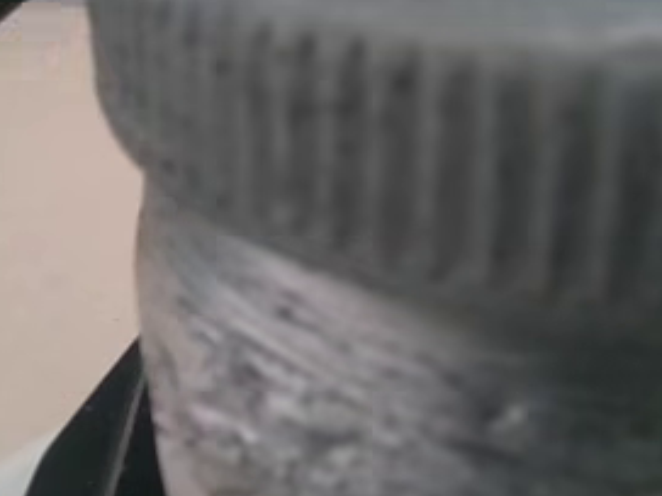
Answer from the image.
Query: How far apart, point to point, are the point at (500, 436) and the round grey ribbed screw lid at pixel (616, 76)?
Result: approximately 23mm
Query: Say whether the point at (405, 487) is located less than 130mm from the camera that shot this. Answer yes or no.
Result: yes
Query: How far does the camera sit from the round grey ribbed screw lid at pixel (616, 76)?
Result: approximately 48mm
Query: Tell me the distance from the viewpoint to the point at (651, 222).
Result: approximately 51mm
